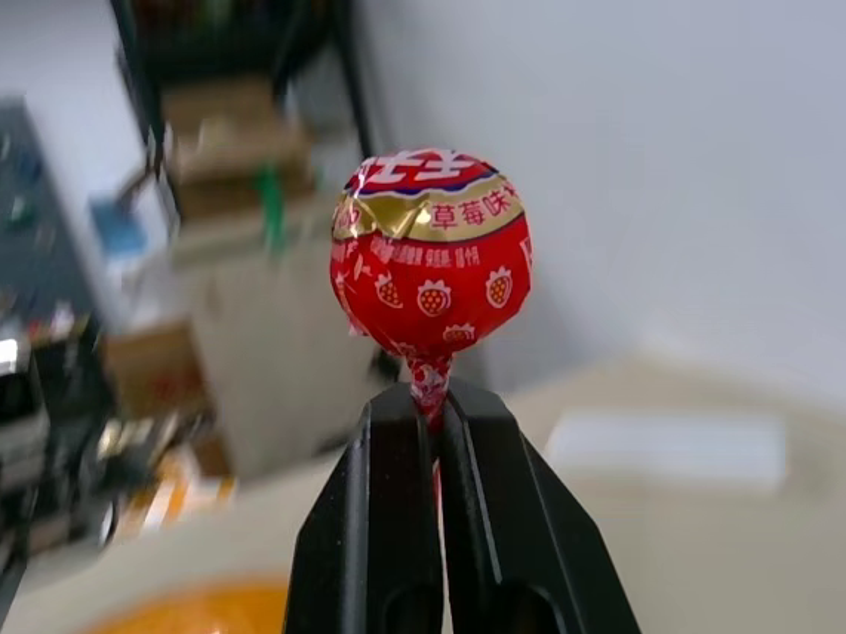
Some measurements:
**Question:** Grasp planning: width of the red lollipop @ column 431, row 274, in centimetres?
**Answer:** 3.0

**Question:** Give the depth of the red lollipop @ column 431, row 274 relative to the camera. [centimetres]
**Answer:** 7.6

